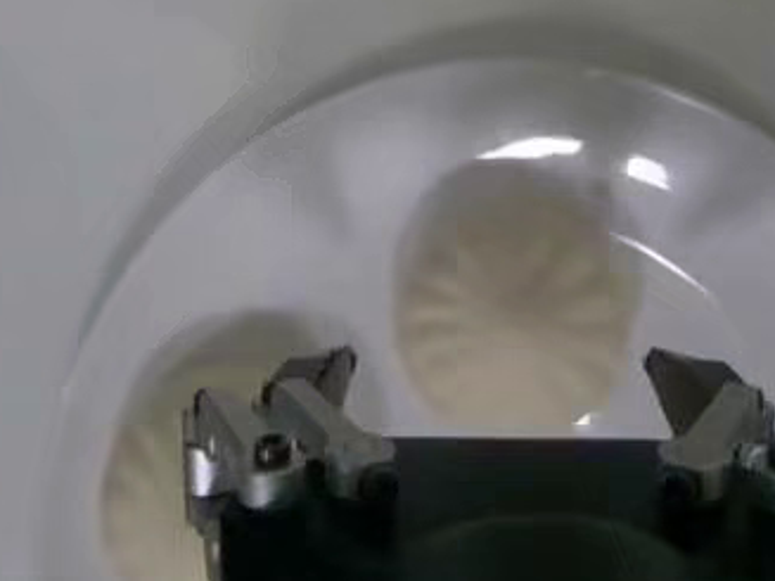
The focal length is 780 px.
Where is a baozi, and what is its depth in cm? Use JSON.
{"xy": [517, 299], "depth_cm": 28.7}
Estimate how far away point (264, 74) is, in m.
0.29
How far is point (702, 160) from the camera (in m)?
0.28
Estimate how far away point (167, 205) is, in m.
0.29
